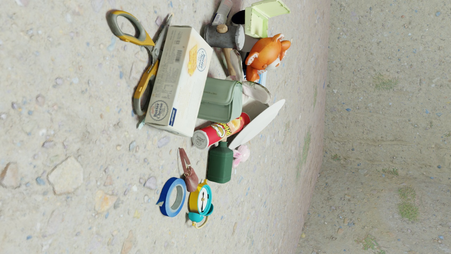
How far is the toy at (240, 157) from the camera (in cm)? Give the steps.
Edges: (246, 145), (232, 167)
Actual size across the view ≈ 9.0 cm
Size in pixels = sqrt((246 - 232)^2 + (167 - 145)^2) = 26 px
Focal length ≈ 320 px
Distance from the camera = focal length * actual size / size in pixels = 320 * 9.0 / 26 = 110.8 cm
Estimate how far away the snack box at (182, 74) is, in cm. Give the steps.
Edges: (193, 28), (167, 131)
Actual size across the view ≈ 22.1 cm
Size in pixels = sqrt((193 - 167)^2 + (131 - 28)^2) = 106 px
Distance from the camera = focal length * actual size / size in pixels = 320 * 22.1 / 106 = 66.7 cm
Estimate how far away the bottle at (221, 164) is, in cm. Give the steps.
Edges: (222, 141), (217, 183)
Actual size across the view ≈ 12.3 cm
Size in pixels = sqrt((222 - 217)^2 + (183 - 141)^2) = 42 px
Distance from the camera = focal length * actual size / size in pixels = 320 * 12.3 / 42 = 93.7 cm
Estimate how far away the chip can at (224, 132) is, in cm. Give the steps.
Edges: (192, 143), (248, 116)
Actual size across the view ≈ 17.5 cm
Size in pixels = sqrt((248 - 192)^2 + (143 - 116)^2) = 62 px
Distance from the camera = focal length * actual size / size in pixels = 320 * 17.5 / 62 = 90.3 cm
